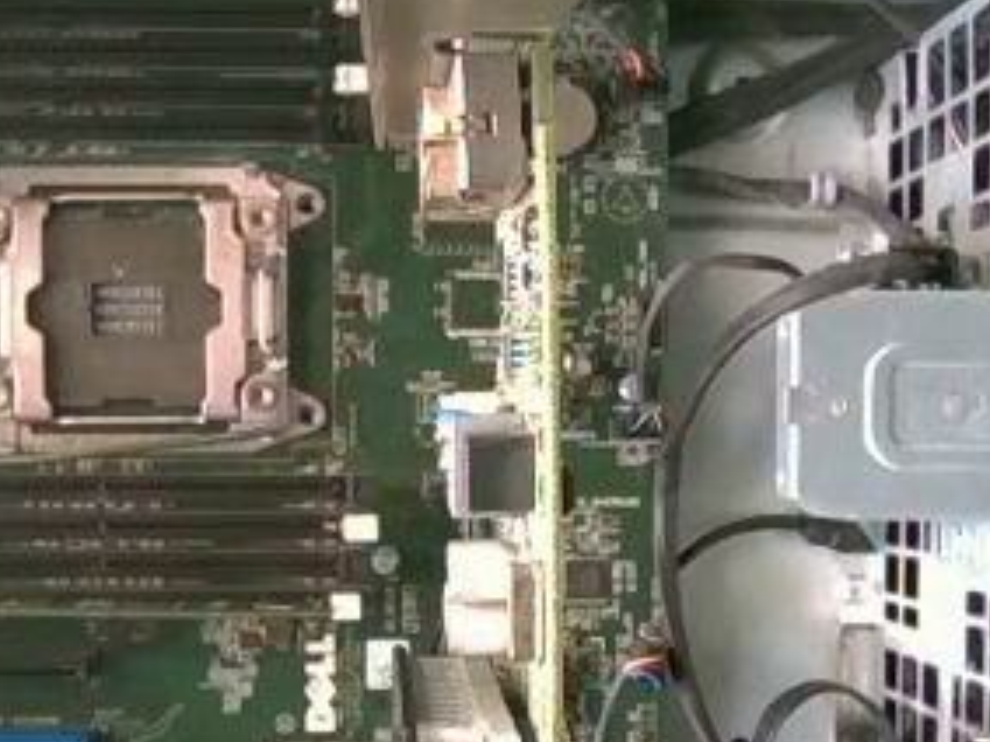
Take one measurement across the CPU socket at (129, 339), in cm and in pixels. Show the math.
True size ≈ 7.4 cm
Edges: (129, 169), (129, 449)
Apparent size = 449 - 169 = 280 px
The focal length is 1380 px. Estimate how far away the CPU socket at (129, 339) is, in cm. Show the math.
Depth = focal length × true size / apparent size = 1380 × 7.4 / 280 = 36.5 cm
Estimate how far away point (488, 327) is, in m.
0.370
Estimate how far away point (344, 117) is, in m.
0.362
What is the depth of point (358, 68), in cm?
34.7
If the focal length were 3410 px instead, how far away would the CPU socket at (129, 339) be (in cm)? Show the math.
Depth = focal length × true size / apparent size = 3410 × 7.4 / 280 = 90.1 cm
